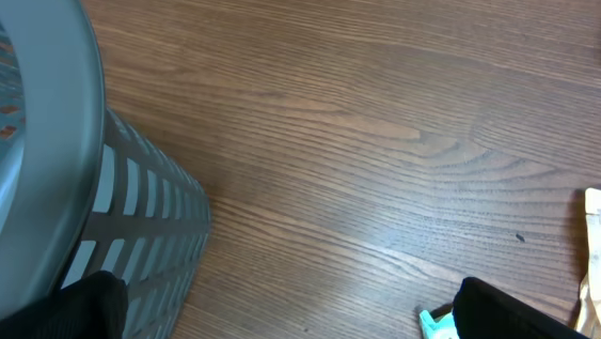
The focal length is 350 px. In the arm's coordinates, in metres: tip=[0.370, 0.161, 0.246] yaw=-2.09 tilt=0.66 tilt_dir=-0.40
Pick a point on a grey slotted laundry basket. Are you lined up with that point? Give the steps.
Grey slotted laundry basket: pixel (74, 202)
Where the gripper would land if lowered vertically: (308, 254)
Offset right in the image ≈ -0.048 m
Offset up in the image ≈ 0.022 m
Image right, in the arm's axes = (cos(yaw), sin(yaw)) = (cos(-2.09), sin(-2.09)) = (-0.496, -0.868)
Image up, in the arm's axes = (-sin(yaw), cos(yaw)) = (0.868, -0.496)
Move = offset right × image right + offset up × image up = -0.048 × (-0.496, -0.868) + 0.022 × (0.868, -0.496) = (0.043, 0.031) m
New position = tip + move = (0.370, 0.161) + (0.043, 0.031) = (0.413, 0.192) m
Length of the move = √(0.043² + 0.031²) = 0.053 m
Lined up (within 0.02 m)? 0.053 ≥ 0.02, so no
